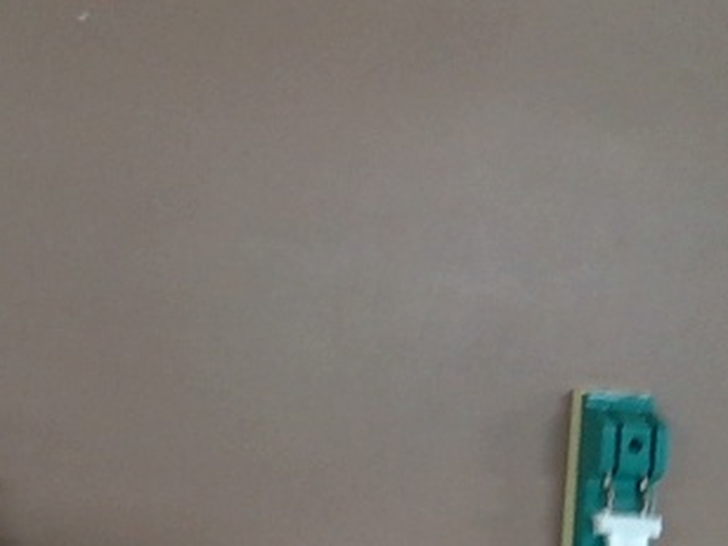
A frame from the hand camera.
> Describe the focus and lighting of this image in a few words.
Slightly blurry, with dim, soft lighting.
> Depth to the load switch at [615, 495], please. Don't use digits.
fifty-five centimetres
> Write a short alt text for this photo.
Green and white device on a plain brownish surface.
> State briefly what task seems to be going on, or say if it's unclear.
Unclear; perhaps approaching or inspecting the green device.
